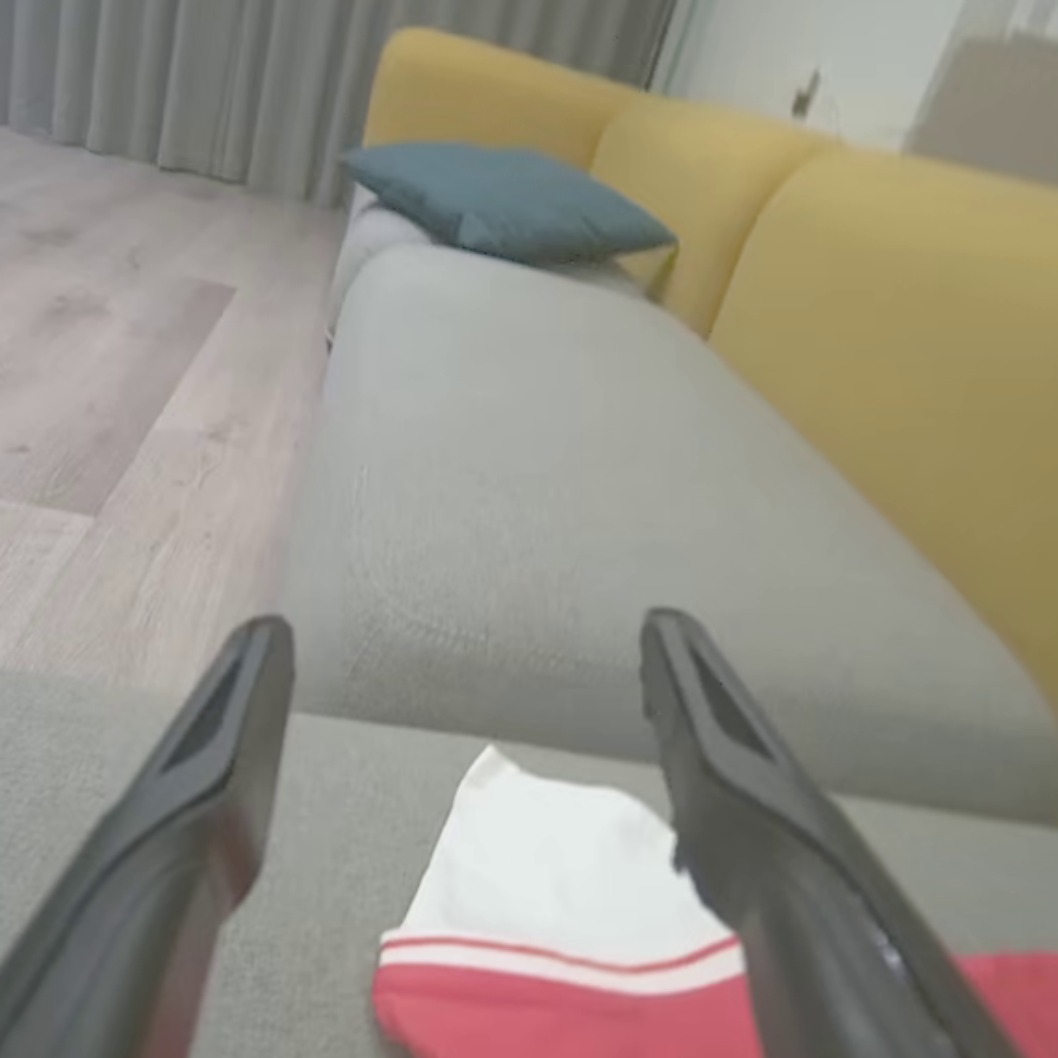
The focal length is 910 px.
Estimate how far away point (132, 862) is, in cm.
7.3
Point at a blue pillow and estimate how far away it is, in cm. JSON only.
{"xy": [498, 201], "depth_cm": 153.6}
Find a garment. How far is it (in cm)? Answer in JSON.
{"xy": [563, 984], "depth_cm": 28.3}
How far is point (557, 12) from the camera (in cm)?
320.8
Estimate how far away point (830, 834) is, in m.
0.073
